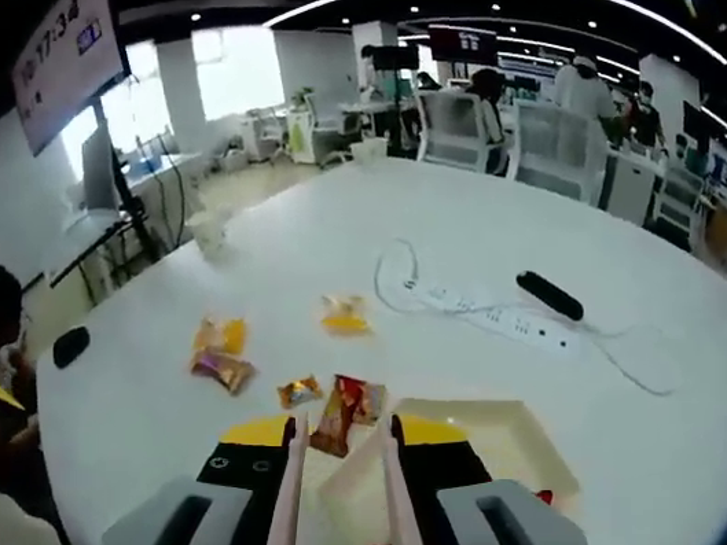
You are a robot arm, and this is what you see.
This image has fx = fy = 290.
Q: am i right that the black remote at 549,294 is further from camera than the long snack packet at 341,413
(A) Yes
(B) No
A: (A)
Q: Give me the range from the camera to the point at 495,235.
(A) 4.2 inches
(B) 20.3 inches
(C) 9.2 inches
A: (B)
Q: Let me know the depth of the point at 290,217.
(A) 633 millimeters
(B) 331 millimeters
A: (A)
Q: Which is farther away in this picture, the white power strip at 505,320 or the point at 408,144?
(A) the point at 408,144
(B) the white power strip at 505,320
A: (A)
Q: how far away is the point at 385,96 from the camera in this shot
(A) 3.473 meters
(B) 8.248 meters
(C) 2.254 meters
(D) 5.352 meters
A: (A)
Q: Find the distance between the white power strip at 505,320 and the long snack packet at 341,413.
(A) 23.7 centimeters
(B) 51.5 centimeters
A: (A)
